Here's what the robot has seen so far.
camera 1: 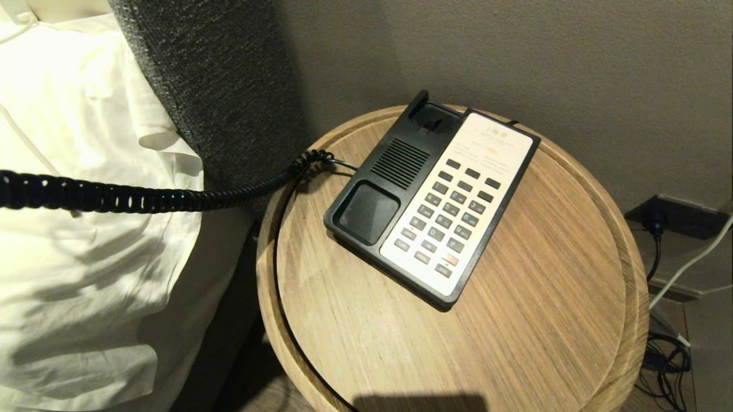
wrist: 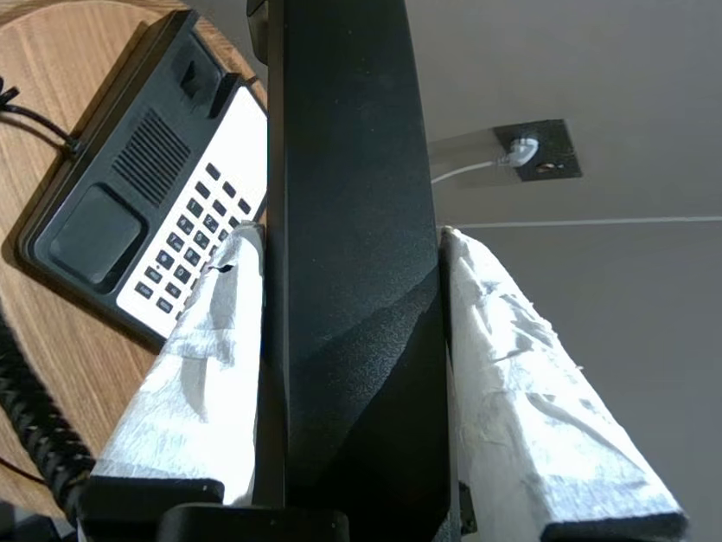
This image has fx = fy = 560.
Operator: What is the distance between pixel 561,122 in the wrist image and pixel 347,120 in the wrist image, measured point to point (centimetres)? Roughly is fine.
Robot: The distance is about 71 cm.
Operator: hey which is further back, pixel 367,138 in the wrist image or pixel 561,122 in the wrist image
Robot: Pixel 561,122 in the wrist image.
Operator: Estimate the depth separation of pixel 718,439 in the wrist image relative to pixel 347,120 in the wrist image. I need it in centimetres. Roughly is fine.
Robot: It's 77 cm farther away.
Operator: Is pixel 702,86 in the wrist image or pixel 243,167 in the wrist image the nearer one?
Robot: Pretty sure it's pixel 243,167 in the wrist image.
